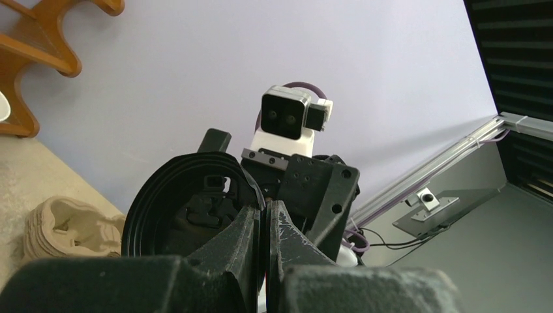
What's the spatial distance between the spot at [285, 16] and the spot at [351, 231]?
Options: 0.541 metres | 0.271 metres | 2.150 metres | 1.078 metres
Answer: 0.541 metres
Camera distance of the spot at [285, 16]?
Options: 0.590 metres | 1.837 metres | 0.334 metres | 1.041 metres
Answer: 0.590 metres
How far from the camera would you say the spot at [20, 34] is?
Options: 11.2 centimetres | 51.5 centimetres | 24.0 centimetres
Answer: 51.5 centimetres
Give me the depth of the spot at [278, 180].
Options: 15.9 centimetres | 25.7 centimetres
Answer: 25.7 centimetres
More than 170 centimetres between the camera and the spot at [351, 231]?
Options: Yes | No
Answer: No
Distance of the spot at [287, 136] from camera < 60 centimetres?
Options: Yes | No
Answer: Yes
